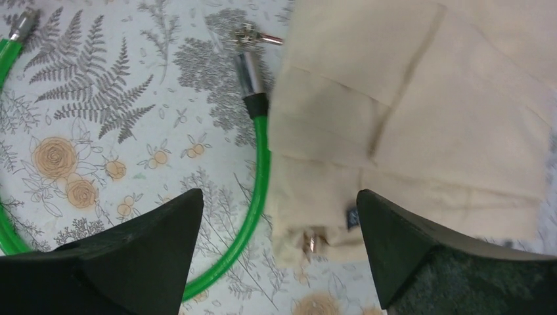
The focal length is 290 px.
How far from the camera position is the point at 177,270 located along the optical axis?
115 mm

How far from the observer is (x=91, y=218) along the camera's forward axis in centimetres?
26.6

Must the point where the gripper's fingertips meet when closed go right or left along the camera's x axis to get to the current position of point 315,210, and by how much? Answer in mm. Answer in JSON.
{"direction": "right", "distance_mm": 28}

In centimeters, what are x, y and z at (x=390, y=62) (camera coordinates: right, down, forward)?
(7.8, -7.0, 20.2)

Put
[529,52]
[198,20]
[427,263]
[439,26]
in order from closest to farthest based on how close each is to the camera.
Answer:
[427,263] → [439,26] → [529,52] → [198,20]

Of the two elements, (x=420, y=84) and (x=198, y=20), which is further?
(x=198, y=20)

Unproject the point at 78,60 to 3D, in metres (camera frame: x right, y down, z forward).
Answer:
(-0.189, -0.094, 0.262)

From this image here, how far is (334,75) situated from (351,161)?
0.07 meters

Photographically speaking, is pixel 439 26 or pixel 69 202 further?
pixel 69 202

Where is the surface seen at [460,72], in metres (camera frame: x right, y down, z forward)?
(0.134, -0.066, 0.210)

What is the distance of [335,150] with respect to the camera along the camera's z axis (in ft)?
0.70

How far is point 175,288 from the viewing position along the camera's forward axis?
4.42 inches

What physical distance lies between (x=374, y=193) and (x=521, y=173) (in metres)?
0.18

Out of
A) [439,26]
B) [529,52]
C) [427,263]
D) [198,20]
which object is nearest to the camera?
[427,263]

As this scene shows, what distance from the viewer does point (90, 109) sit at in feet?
0.86

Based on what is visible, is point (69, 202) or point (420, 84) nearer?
point (420, 84)

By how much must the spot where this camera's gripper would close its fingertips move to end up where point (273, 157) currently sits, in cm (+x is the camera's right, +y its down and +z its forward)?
(-0.6, -2.1, 9.5)

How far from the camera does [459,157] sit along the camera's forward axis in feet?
0.73

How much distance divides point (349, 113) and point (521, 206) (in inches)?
6.62

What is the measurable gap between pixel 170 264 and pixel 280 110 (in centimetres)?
15.6

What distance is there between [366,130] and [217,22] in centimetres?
17.2

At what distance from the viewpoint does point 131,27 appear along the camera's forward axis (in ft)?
0.86

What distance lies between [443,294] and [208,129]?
23.3 cm

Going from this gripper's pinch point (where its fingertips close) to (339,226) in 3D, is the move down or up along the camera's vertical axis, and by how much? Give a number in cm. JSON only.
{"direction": "down", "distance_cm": 3.5}

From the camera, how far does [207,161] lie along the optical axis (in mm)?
268

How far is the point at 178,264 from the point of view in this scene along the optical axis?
0.380 feet

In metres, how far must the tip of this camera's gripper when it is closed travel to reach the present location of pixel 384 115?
0.11
